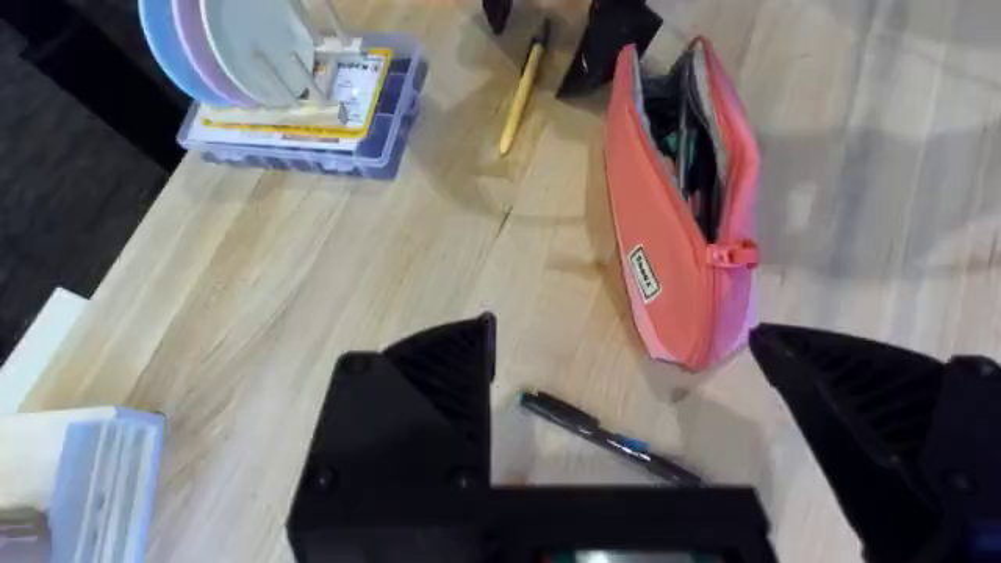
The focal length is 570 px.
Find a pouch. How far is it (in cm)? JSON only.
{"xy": [682, 158], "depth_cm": 41.3}
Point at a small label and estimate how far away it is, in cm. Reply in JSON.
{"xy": [645, 274], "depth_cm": 38.6}
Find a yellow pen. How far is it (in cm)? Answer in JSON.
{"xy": [540, 41], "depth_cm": 51.2}
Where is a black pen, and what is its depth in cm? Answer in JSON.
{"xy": [537, 401], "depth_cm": 39.5}
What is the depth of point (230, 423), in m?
0.431
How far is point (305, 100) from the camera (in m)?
0.471
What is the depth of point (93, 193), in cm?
164.9
